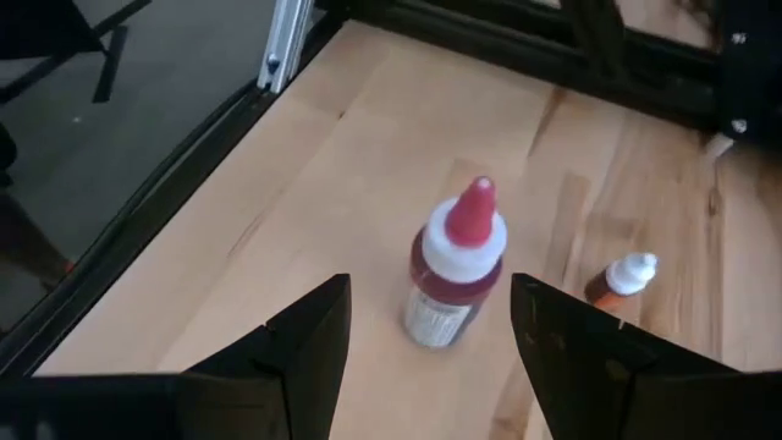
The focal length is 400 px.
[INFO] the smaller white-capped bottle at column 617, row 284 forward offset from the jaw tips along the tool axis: 7.9 centimeters
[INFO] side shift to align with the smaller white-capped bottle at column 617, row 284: right by 10.0 centimeters
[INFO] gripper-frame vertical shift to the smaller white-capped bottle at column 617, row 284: down by 4.3 centimeters
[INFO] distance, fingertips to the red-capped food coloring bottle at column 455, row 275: 2.7 centimeters
